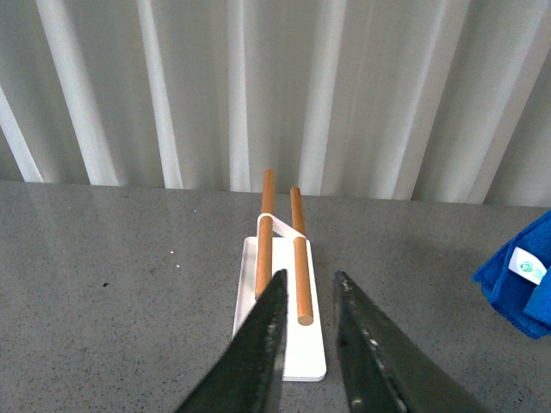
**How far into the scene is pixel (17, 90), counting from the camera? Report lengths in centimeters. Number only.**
62.1

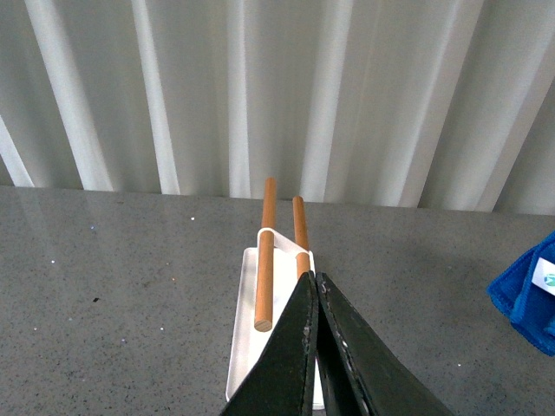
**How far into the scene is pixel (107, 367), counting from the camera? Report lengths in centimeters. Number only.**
37.4

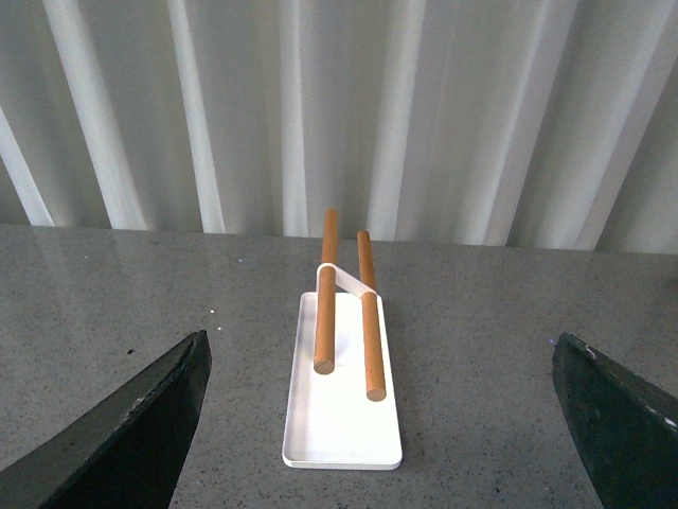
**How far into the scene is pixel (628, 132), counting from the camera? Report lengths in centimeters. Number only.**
60.1

